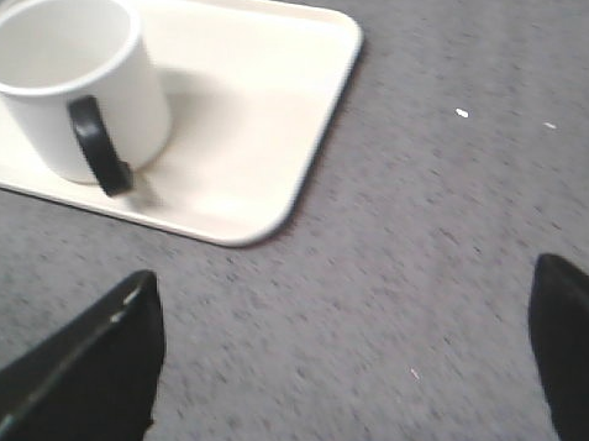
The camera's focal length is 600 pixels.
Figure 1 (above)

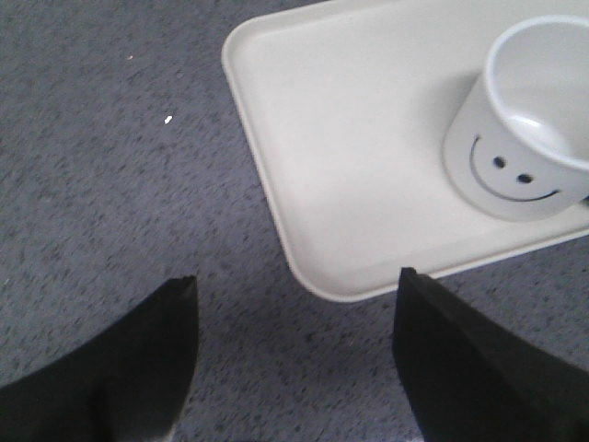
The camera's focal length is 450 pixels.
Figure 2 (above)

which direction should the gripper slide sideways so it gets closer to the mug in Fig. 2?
right
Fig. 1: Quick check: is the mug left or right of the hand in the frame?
left
